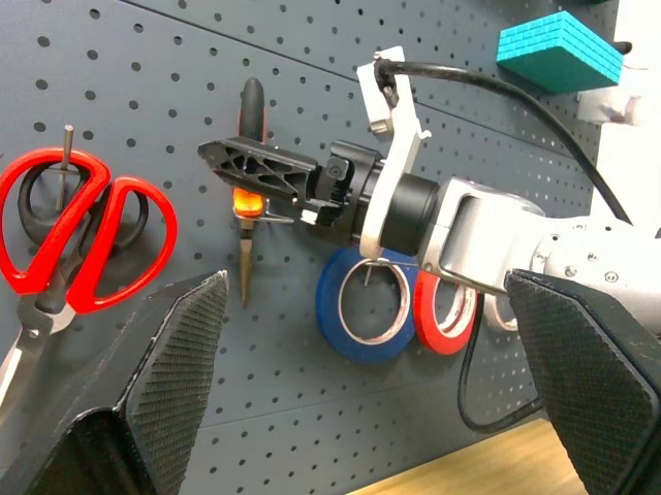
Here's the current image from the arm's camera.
Let me know the depth of the point at column 544, row 175.
a) 57.9 centimeters
b) 102.2 centimeters
a)
Is the point at column 17, row 63 more in the foreground than the point at column 317, row 341?
a) No
b) Yes
b)
Determine whether the point at column 138, row 408 is positioned at a distance of less than 10 centimeters from the camera.
a) Yes
b) No
a)
Can you tell me which is farther away, the point at column 146, row 443 or the point at column 148, row 113?
a) the point at column 148, row 113
b) the point at column 146, row 443
a)
I'd like the distance from the camera to the point at column 201, row 190.
a) 30.1 centimeters
b) 53.6 centimeters
a)
Please give distance of the point at column 148, row 113 from the point at column 317, row 341.
a) 5.0 centimeters
b) 10.8 centimeters
c) 23.5 centimeters
c)
From the point at column 146, row 443, how far is the point at column 138, row 408?
0.6 centimeters.
